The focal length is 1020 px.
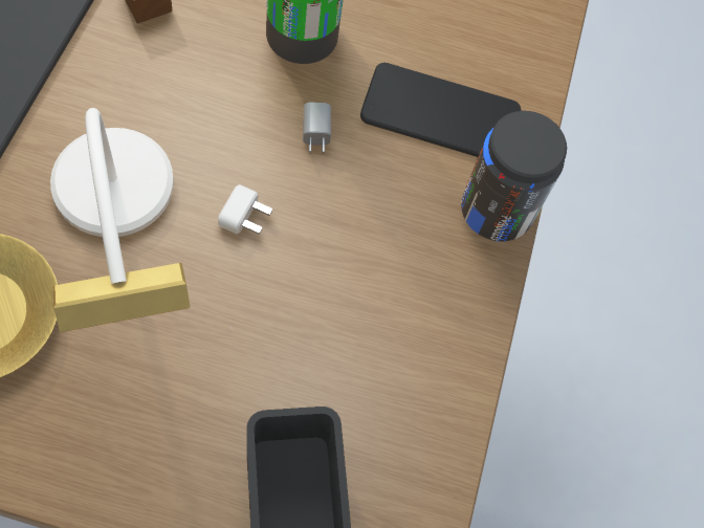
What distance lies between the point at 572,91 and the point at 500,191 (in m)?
1.111

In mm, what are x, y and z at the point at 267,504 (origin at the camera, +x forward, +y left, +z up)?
(871, 72, -205)

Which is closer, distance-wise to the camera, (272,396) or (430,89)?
(272,396)

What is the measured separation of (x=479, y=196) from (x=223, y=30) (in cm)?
33.4

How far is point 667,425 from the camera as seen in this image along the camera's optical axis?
1694 mm

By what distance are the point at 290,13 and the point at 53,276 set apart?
1.103 feet

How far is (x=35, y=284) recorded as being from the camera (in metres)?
0.924

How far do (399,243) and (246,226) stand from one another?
0.485 ft

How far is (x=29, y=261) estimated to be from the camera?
3.042ft

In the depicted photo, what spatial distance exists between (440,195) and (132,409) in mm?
361

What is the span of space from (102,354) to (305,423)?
0.201 meters

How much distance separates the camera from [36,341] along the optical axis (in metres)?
0.896

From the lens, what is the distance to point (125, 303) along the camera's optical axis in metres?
0.701

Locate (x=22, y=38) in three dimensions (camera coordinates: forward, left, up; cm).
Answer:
(102.9, 33.2, 22.7)

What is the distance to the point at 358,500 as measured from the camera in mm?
883

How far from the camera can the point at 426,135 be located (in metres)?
1.031

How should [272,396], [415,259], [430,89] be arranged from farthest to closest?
1. [430,89]
2. [415,259]
3. [272,396]

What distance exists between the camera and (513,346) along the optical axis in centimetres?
172.7

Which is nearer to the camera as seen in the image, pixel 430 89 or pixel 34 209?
pixel 34 209

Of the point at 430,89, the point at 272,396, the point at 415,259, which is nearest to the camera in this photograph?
the point at 272,396

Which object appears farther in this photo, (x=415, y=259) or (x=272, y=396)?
(x=415, y=259)

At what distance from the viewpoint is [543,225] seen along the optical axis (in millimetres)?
1827

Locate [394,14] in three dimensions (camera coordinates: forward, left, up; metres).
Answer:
(1.100, -0.046, 0.268)
